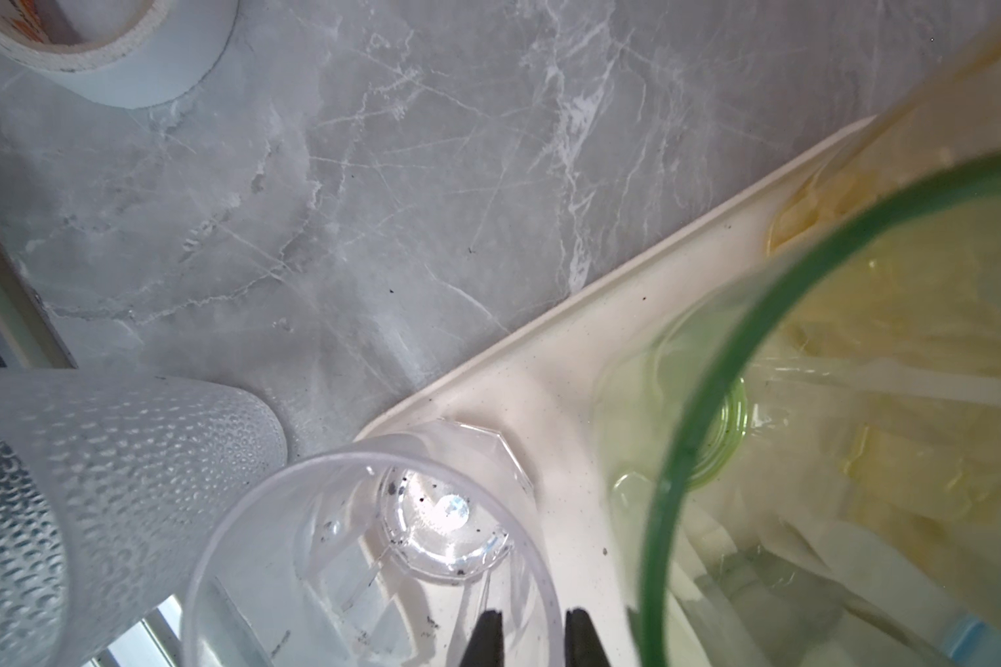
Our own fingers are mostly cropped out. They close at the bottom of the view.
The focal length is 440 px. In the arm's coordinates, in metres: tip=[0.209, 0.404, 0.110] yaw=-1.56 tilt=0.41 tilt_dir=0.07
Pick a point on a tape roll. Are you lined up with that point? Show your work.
Tape roll: at (138, 69)
Going straight down, the gripper lands at: (542, 496)
Gap right in the picture ≈ -0.146 m
Gap up in the picture ≈ 0.153 m
Picture right, in the arm's axes = (cos(yaw), sin(yaw)) = (cos(-1.56), sin(-1.56)) = (0.011, -1.000)
Picture up, in the arm's axes = (-sin(yaw), cos(yaw)) = (1.000, 0.011)
Move = gap right · picture right + gap up · picture up = -0.146 · (0.011, -1.000) + 0.153 · (1.000, 0.011) = (0.151, 0.148) m
New position = tip + move = (0.209, 0.404) + (0.151, 0.148) = (0.360, 0.552) m
Length of the move = √(0.151² + 0.148²) = 0.211 m
Lined up (within 0.02 m)? 0.211 ≥ 0.02, so no
